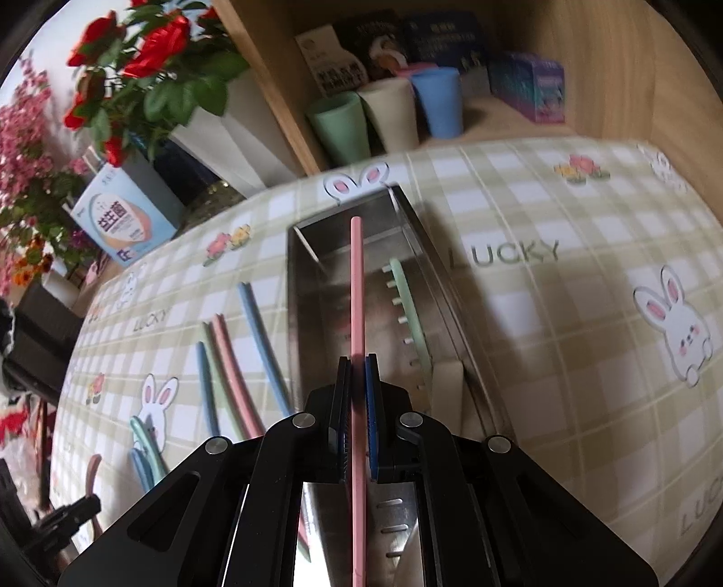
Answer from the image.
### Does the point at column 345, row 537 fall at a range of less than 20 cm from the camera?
yes

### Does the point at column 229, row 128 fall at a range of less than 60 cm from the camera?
yes

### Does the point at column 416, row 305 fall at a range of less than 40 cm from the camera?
yes

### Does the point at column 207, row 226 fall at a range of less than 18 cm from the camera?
no

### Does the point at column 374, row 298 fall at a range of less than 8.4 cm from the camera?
no

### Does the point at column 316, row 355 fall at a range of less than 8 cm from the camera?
no

